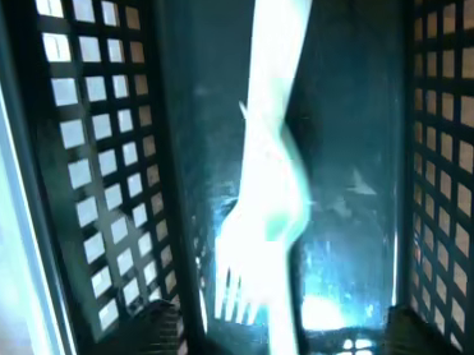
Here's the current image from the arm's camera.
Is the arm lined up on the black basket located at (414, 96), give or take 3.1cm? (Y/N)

N

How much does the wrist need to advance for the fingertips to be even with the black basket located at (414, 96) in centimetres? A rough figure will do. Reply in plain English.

Around 9cm forward.

